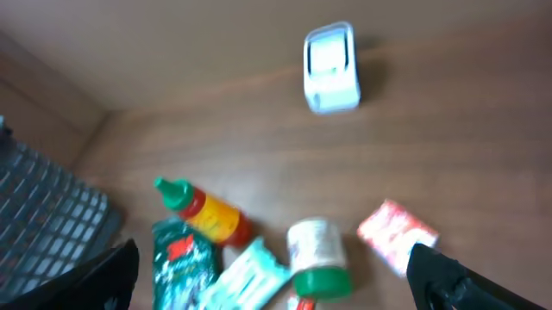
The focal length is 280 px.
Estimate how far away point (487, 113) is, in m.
0.38
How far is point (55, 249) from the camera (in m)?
0.51
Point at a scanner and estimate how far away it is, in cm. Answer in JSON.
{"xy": [330, 67], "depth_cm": 47.3}
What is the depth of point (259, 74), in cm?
68.2
